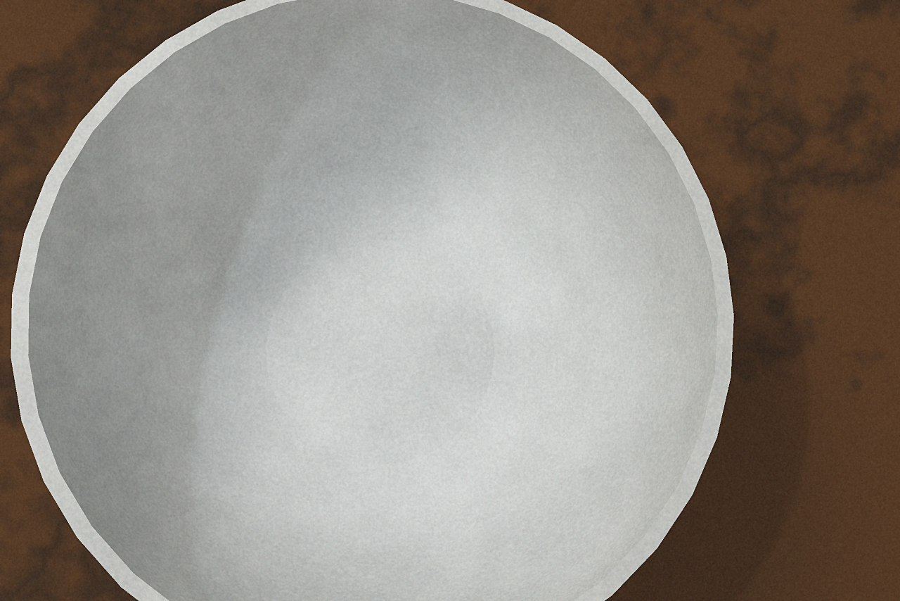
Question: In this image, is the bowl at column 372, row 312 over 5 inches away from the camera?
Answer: Yes

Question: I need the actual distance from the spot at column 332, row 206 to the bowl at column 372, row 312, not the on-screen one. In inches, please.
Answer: 1.0 inches or so.

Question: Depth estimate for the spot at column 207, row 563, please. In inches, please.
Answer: The spot at column 207, row 563 sits about 8.1 inches away.

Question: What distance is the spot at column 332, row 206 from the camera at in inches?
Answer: The depth is 9.7 inches.

